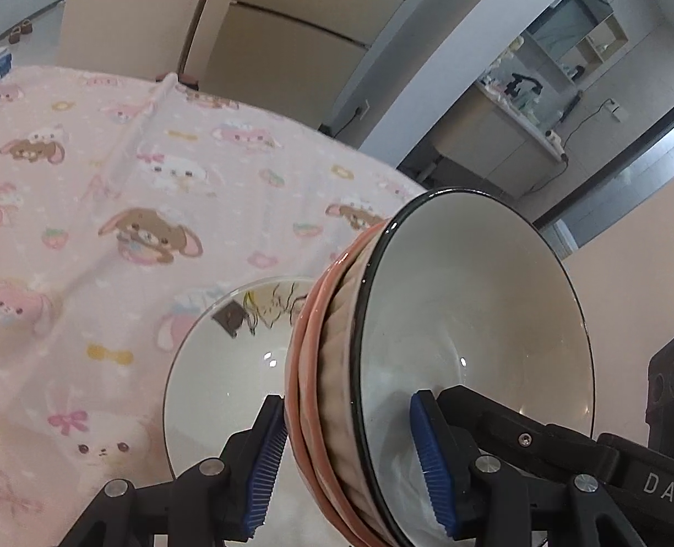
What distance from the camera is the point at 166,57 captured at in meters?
1.188

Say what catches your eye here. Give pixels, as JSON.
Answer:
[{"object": "pink rabbit-print cloth", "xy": [47, 228]}]

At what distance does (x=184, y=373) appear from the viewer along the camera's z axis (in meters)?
0.174

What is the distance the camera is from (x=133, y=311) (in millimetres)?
217

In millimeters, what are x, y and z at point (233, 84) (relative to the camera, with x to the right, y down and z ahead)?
(-387, -715, 1082)

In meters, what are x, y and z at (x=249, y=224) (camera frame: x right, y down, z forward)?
(-0.083, -0.047, 0.314)

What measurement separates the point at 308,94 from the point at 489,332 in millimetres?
1274

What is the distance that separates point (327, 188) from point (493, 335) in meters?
0.310

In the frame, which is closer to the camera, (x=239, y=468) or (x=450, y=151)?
(x=239, y=468)

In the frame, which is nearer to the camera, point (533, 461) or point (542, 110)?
point (533, 461)

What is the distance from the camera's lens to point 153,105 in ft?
1.088

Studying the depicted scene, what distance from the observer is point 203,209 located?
0.983ft

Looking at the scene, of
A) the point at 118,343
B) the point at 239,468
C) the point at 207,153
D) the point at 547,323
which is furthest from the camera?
the point at 207,153

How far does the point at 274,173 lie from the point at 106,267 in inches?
8.49

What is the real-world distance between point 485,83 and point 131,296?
1.638 metres

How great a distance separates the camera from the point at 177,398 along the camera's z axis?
0.537 ft

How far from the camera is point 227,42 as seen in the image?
0.931m

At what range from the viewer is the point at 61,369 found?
16.6 centimetres
